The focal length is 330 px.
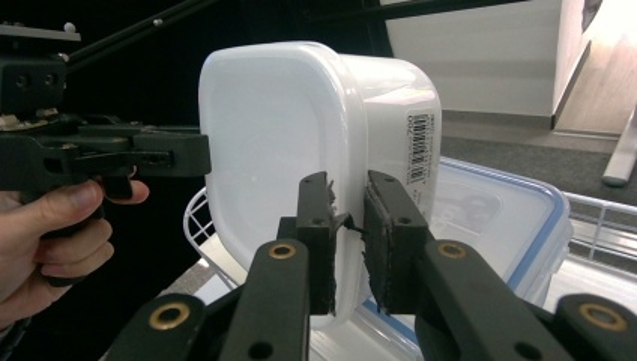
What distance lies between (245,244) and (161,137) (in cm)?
7.8

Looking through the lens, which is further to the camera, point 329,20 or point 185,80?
point 329,20

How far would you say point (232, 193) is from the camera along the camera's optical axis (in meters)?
0.20

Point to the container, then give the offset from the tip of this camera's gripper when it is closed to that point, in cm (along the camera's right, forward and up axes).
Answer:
[263, 136], offset (-3.6, 5.4, 2.9)

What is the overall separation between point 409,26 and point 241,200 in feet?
5.57

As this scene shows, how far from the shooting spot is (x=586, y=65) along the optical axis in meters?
1.76

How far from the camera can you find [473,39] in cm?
146.7

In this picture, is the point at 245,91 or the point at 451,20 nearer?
the point at 245,91

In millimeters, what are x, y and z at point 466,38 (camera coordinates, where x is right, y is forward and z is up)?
(680, 1486, 648)

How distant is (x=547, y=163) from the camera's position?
53.34 inches

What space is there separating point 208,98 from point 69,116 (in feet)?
0.31

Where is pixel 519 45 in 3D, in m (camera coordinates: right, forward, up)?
(0.847, 1.364, 0.565)

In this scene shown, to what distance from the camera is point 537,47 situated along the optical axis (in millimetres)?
1325

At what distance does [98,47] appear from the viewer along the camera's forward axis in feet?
2.93

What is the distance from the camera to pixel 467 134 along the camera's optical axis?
165.8 centimetres

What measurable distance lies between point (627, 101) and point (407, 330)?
193.4 cm

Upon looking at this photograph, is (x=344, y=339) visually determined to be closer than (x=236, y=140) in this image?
No

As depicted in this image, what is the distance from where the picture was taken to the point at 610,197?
3.773ft
